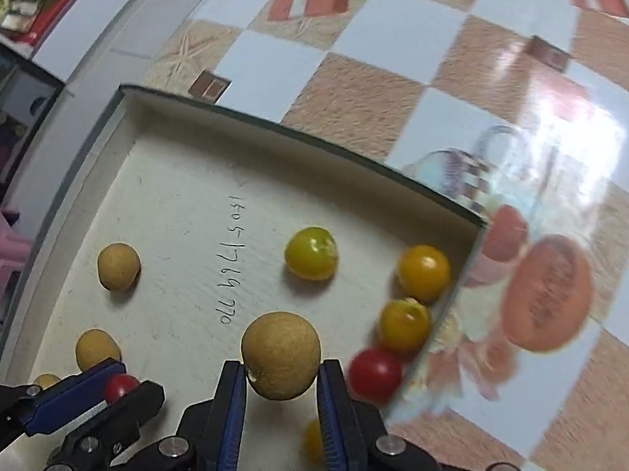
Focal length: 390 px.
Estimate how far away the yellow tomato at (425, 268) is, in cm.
14.9
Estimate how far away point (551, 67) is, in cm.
14.4
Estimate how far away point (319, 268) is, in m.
0.153
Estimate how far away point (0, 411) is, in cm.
12.6
